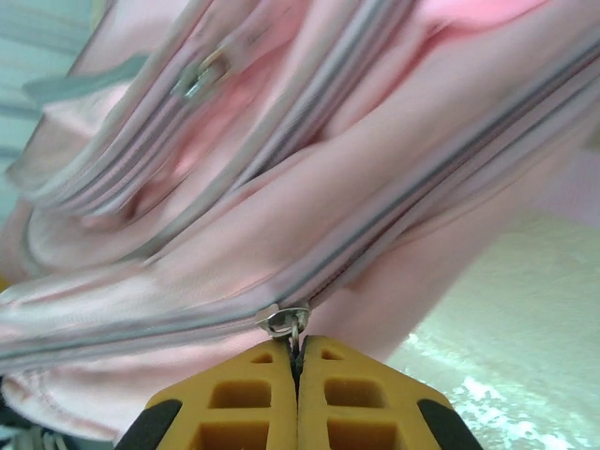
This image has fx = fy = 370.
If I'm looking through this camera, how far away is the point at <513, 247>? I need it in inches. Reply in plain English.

From the lens, the point at <513, 247> is about 7.1 in away.

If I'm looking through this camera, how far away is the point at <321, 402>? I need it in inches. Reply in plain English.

From the lens, the point at <321, 402> is about 2.5 in away.

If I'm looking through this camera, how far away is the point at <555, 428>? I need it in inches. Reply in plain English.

From the lens, the point at <555, 428> is about 6.8 in away.

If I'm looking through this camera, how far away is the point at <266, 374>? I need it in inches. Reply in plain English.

From the lens, the point at <266, 374> is about 2.9 in away.

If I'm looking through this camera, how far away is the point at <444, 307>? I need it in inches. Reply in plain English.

From the lens, the point at <444, 307> is about 8.1 in away.

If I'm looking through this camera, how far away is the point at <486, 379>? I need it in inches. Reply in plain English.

From the lens, the point at <486, 379> is about 7.6 in away.

